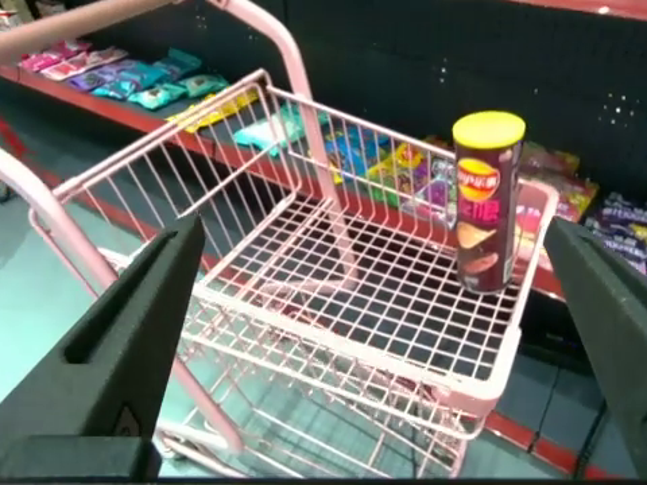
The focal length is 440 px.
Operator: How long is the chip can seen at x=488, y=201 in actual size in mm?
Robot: Around 215 mm
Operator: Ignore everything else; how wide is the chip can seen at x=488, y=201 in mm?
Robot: Around 60 mm
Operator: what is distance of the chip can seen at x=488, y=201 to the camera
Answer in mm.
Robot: Around 460 mm
